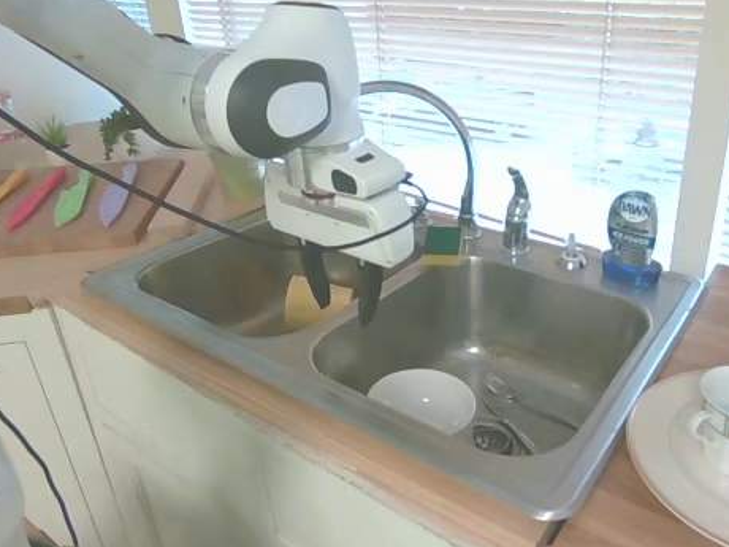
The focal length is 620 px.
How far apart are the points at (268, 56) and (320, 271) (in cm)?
29.0
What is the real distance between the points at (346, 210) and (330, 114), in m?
0.11
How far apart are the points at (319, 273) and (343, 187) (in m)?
0.17
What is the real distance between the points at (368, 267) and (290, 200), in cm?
12.4
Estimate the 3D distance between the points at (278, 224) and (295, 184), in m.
0.11
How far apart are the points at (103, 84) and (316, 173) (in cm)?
19.7
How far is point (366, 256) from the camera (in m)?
0.65
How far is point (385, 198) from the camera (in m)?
0.62
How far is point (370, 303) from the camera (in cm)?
69.8
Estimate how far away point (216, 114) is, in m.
0.52
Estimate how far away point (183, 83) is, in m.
0.54
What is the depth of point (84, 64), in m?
0.50
